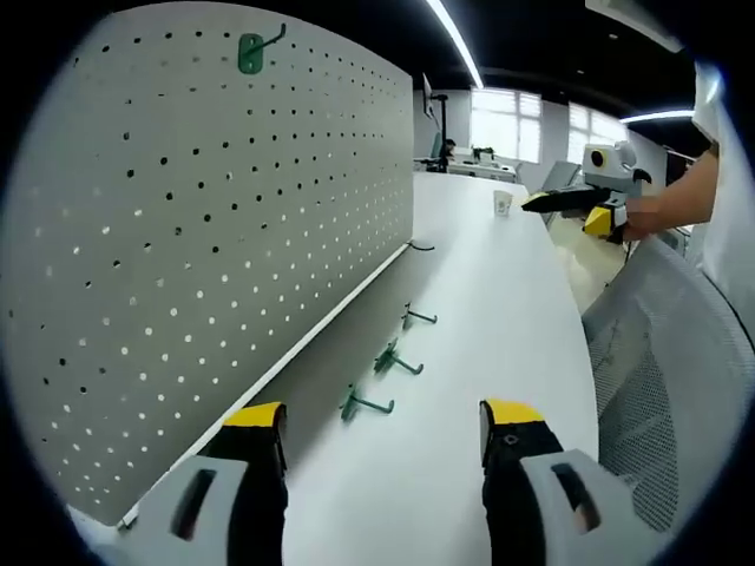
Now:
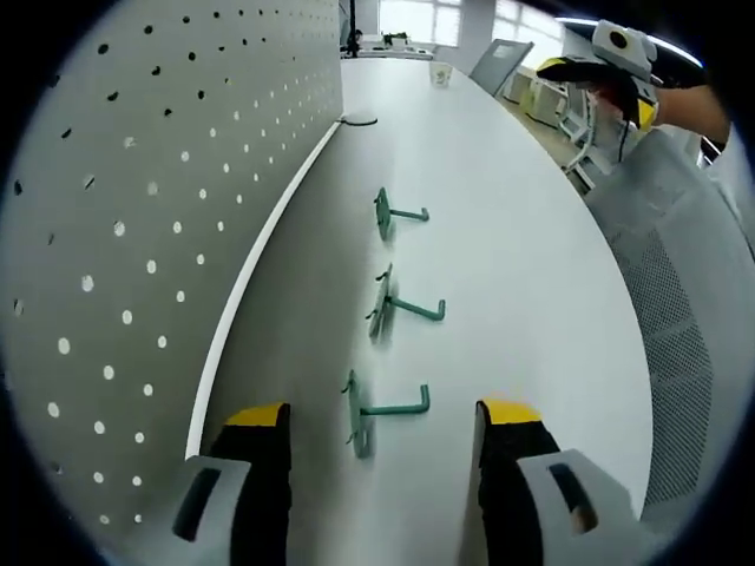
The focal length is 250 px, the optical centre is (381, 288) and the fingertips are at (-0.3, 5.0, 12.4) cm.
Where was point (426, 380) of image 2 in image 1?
[395, 400]
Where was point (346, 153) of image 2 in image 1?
[403, 270]
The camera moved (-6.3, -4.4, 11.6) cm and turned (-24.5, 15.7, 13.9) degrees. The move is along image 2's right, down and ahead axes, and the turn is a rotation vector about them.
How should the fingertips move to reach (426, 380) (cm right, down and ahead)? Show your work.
In image 1: (395, 400)
Lens distortion: small
Corrected for the turn = (395, 400) rotated by (24.5, -15.7, -13.9) degrees = (339, 289)
Parallax in y = 289 - 380 = -91 px
Pixels from centre = 289 - 288 = 1 px
Depth = (focal length × move down - pixels from centre × move ahead) / parallax = (250 × (-4.4) - 1 × 11.6) / (-91) = (-1100 - 11.6) / (-91) = -1111.6 / (-91) = 12.2 cm
Right of the camera ≈ 2.3 cm
Down from the camera ≈ 4.7 cm
From the fingertips = (right, down, depth) - fingertips = (2.3, 4.7, 12.2) - (-0.3, 5.0, 12.4) = (2.6, -0.3, -0.2) cm
If I closed now, would that point be between the fingertips? maybe
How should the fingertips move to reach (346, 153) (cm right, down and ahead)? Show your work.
In image 1: (403, 270)
Lens distortion: too large to triangulate
Depth by eye ≈ 26.1 cm
Right of the camera ≈ -4.2 cm
Down from the camera ≈ -15.8 cm
From the fingertips = (right, down, depth) - fingertips = (-4.2, -15.8, 26.1) - (-0.3, 5.0, 12.4) = (-3.9, -20.8, 13.7) cm
If I closed now, would that point be between the fingertips? no
